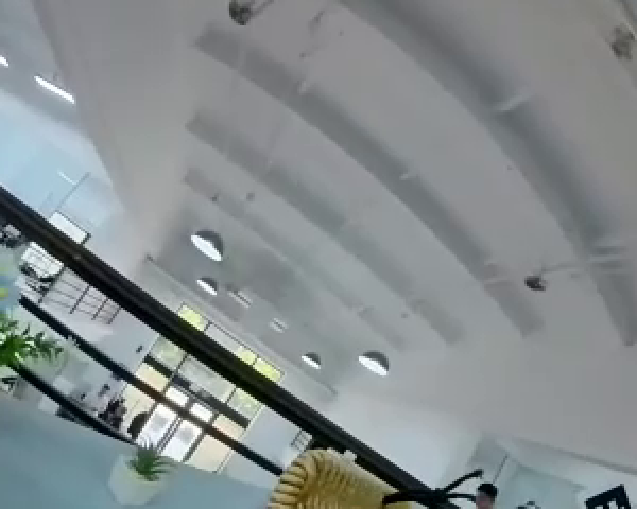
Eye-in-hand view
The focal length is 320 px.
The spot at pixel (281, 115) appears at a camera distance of 3.85 meters.
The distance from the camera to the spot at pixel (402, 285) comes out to 4.92 meters.
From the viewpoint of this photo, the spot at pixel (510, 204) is 3.07 meters away.
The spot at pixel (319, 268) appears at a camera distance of 5.67 meters.
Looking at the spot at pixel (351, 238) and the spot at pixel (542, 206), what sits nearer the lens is the spot at pixel (542, 206).
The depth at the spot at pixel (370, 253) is 4.82 meters.
